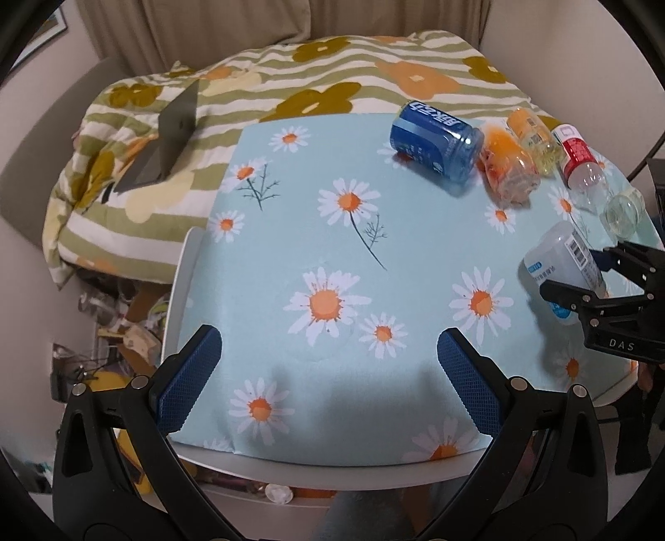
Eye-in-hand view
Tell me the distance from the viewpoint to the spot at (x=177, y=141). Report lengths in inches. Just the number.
23

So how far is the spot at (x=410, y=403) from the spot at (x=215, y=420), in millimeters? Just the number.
153

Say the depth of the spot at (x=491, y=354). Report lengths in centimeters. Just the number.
17

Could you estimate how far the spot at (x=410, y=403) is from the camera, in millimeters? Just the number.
158

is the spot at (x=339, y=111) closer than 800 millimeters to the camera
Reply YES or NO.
YES

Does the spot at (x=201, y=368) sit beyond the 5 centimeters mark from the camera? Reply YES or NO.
YES

